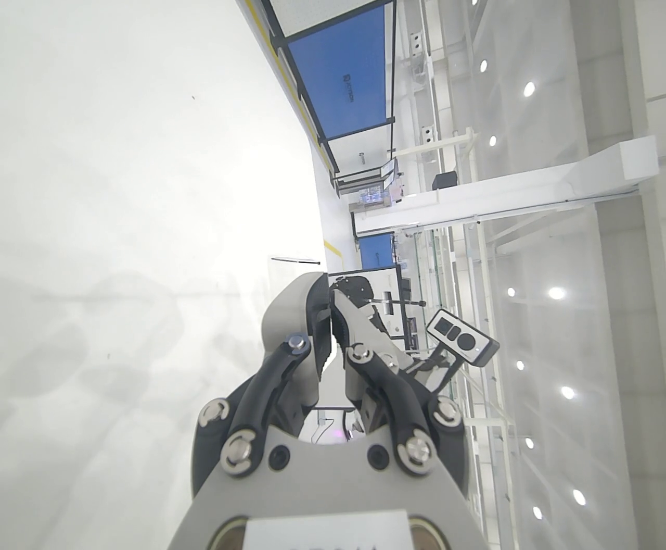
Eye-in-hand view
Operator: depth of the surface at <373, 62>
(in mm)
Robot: Close to 1925mm.
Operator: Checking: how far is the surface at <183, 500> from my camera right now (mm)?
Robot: Close to 159mm.
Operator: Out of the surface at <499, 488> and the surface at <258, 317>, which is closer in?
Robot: Going with the surface at <258, 317>.
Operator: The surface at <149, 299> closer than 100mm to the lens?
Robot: No
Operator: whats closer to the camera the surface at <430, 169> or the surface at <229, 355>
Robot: Looks like the surface at <229, 355>.
